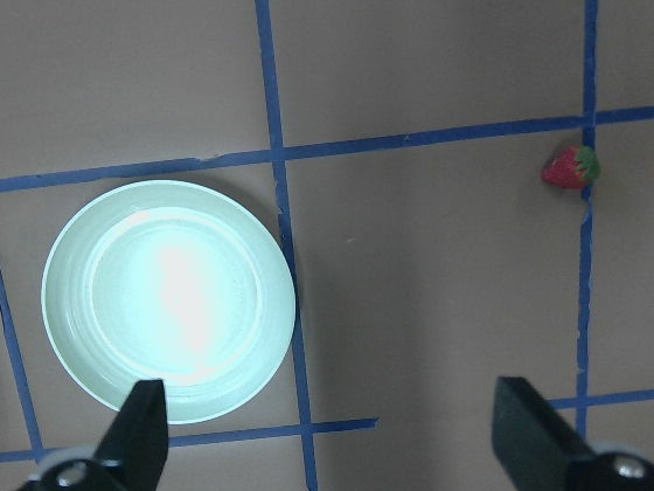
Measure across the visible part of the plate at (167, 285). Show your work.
Actual size ≈ 19.7 cm
Edge pixels: (44, 269), (291, 331)
Size in pixels = √((291 − 44)² + (331 − 269)²) = 255 px
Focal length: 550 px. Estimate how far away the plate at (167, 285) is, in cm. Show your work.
Depth = focal length × actual size ÷ size in pixels = 550 × 19.7 ÷ 255 = 42.5 cm
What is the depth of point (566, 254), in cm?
44.0
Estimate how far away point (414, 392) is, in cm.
46.8
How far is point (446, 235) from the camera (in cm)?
43.6
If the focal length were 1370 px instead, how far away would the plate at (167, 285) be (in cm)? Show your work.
Depth = focal length × actual size ÷ size in pixels = 1370 × 19.7 ÷ 255 = 105.8 cm
